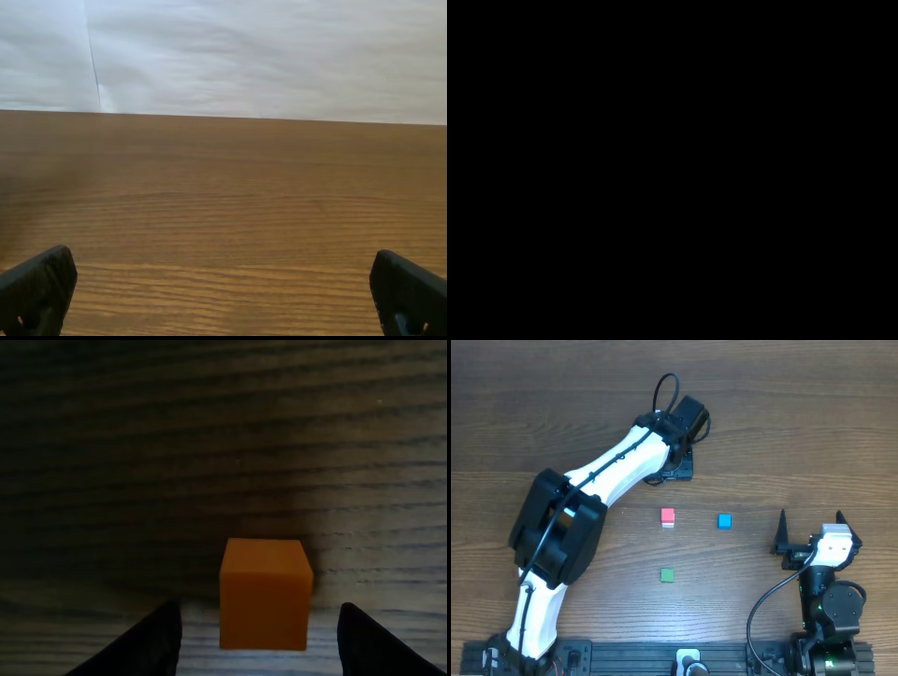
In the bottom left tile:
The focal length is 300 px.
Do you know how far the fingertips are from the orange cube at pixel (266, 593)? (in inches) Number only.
0.7
